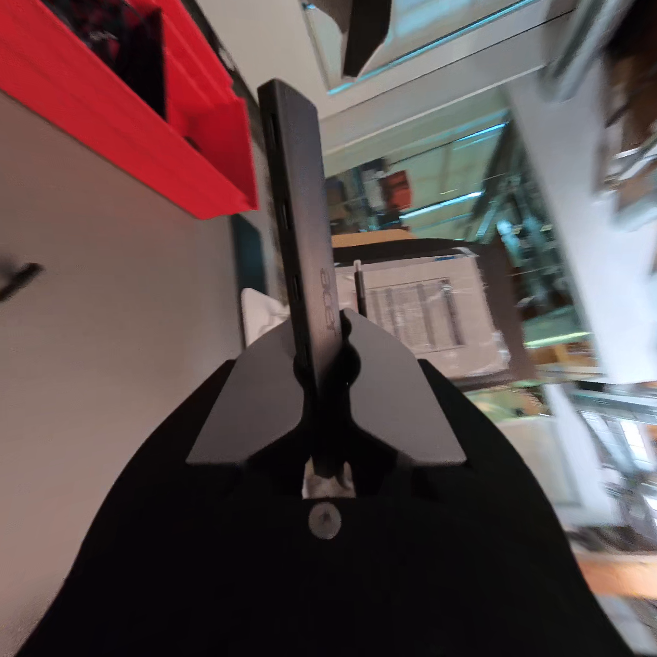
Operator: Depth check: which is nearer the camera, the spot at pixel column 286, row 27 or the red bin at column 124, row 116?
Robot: The red bin at column 124, row 116.
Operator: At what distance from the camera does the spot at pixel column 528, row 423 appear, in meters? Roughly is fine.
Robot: The camera is 3.4 m from the spot at pixel column 528, row 423.
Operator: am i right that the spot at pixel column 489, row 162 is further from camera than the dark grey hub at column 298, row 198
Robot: Yep.
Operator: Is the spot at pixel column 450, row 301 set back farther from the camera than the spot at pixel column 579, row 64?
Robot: Nope.
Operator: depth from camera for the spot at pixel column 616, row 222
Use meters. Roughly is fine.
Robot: Roughly 2.2 m.
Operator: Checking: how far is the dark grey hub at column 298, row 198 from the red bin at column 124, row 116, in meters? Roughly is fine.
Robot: It comes to 0.3 m.
